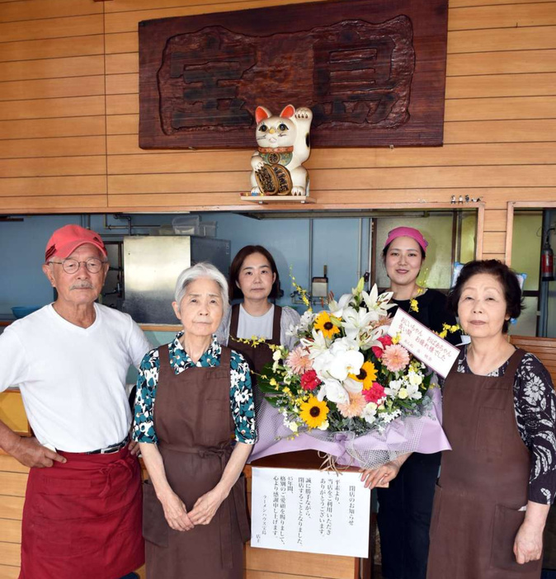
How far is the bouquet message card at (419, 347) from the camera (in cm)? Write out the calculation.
Opposite edges: (391, 320), (453, 365)
True span: about 26.1 cm
Apparent span = sqrt((453 - 391)^2 + (365 - 320)^2) = 77 px
Focal length: about 480 px
Distance from the camera = focal length * true span / apparent span = 480 * 26.1 / 77 = 162.7 cm
